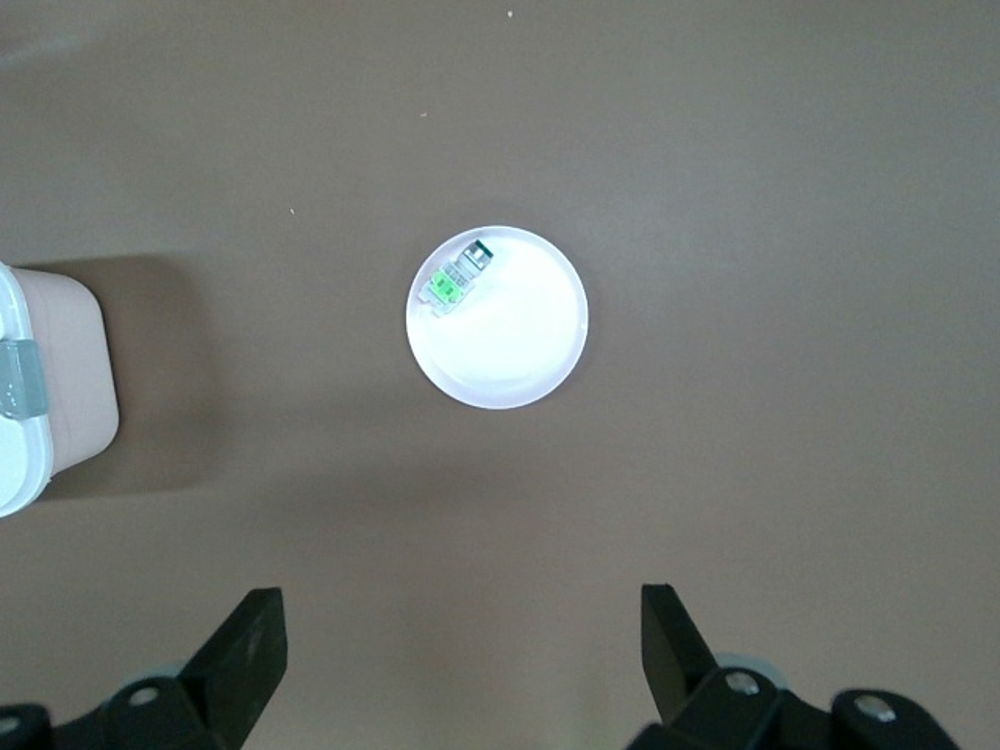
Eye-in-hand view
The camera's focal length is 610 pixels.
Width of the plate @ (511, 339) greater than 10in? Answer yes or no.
no
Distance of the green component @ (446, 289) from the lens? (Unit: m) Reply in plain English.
The estimated depth of the green component @ (446, 289) from the camera is 0.598m.
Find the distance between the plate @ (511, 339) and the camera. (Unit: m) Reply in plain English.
The depth of the plate @ (511, 339) is 0.629m.
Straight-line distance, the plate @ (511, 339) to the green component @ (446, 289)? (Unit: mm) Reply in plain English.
The plate @ (511, 339) and the green component @ (446, 289) are 86mm apart.
